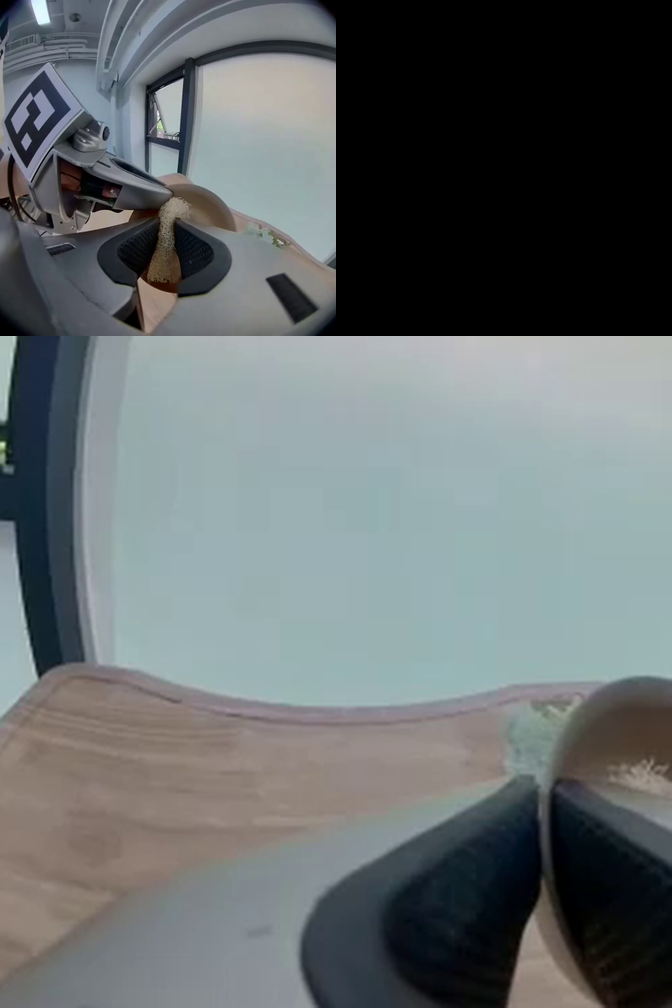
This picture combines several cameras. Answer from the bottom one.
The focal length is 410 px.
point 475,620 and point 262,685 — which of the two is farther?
point 262,685

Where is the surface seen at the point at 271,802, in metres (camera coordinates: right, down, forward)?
(-0.060, 0.113, 0.391)

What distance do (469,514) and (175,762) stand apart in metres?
0.628

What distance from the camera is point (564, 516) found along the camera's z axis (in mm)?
713

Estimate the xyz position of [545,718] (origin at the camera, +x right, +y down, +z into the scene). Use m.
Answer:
(0.193, 0.053, 0.367)

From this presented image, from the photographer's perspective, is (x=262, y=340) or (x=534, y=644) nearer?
(x=262, y=340)

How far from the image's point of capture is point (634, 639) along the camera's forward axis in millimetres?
862

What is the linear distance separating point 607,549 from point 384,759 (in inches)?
27.99

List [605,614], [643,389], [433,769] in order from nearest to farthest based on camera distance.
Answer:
[433,769] → [643,389] → [605,614]

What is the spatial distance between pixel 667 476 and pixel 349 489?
0.724 m

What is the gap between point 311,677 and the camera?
0.924 meters

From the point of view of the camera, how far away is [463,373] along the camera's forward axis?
0.593m

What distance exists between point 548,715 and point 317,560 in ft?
1.804

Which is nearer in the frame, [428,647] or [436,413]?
[436,413]

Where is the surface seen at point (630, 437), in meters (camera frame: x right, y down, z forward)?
(0.580, -0.488, 0.606)

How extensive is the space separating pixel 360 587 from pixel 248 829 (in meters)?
0.548

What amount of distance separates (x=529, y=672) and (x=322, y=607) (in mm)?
495

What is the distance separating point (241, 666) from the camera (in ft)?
3.006

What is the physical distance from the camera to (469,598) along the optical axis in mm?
818

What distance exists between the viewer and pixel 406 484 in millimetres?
710

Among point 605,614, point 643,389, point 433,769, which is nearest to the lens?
point 433,769

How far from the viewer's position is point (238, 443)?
0.697m

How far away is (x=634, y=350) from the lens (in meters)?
0.507
